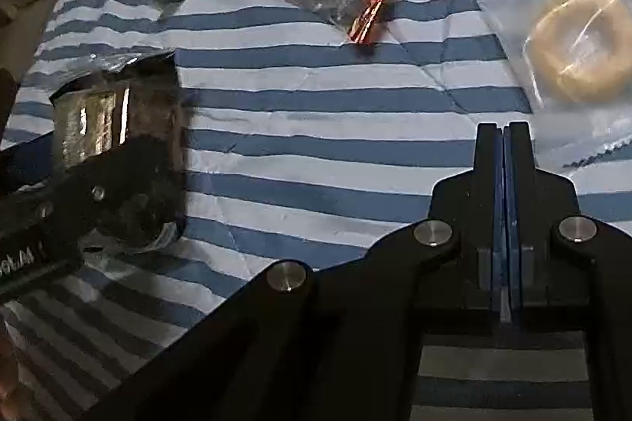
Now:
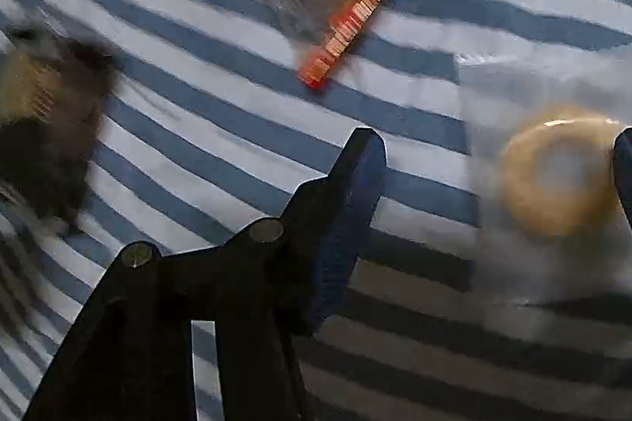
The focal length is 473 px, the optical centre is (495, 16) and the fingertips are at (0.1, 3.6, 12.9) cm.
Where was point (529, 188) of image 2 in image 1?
[561, 59]
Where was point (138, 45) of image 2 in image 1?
[197, 79]
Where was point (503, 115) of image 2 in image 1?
[522, 18]
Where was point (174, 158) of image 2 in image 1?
[250, 152]
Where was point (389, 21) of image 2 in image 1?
out of view
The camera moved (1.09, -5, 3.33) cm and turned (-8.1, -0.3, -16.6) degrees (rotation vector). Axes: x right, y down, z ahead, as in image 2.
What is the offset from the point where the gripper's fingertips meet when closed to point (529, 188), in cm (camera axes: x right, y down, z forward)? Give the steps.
Match in image 1: (561, 59)
Lens distortion: small
With the camera's turn undone = (561, 59) rotated by (8.1, 0.3, 16.6) degrees = (558, 10)
Disparity in y = 10 − 188 = -178 px
Pixels from centre = 10 − 16 = -6 px
Depth = (focal length × move down − pixels from centre × move ahead) / disparity = (473 × (-5) − (-6) × 3.33) / (-178) = (-2365 − (-19.98)) / (-178) = -2345.02 / (-178) = 13.2 cm
Right of the camera ≈ 1.0 cm
Down from the camera ≈ 5.0 cm
From the fingertips = (right, down, depth) − fingertips = (1.0, 5.0, 13.2) − (0.1, 3.6, 12.9) = (0.9, 1.4, 0.3) cm
Between the fingers? maybe
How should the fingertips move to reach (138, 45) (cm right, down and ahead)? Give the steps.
Match in image 1: (197, 79)
Lens distortion: too large to triangulate
Estimated depth ≈ 15.4 cm
Right of the camera ≈ -14.7 cm
Down from the camera ≈ 1.2 cm
From the fingertips = (right, down, depth) − fingertips = (-14.7, 1.2, 15.4) − (0.1, 3.6, 12.9) = (-14.8, -2.4, 2.5) cm
Between the fingers? no
